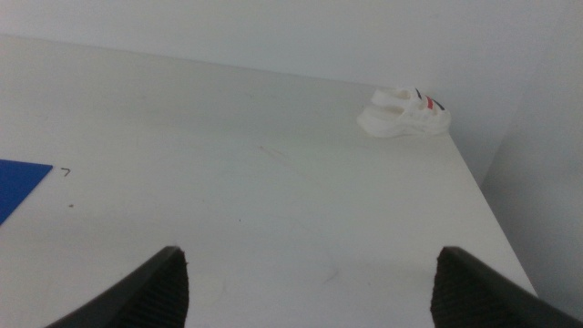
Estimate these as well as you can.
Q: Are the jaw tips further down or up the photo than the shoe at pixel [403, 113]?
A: In the photo, the jaw tips appear further down.
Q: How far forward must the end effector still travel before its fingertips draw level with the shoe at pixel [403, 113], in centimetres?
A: 38.2 centimetres.
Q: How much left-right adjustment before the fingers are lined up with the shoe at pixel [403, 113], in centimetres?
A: Around 12.5 centimetres right.
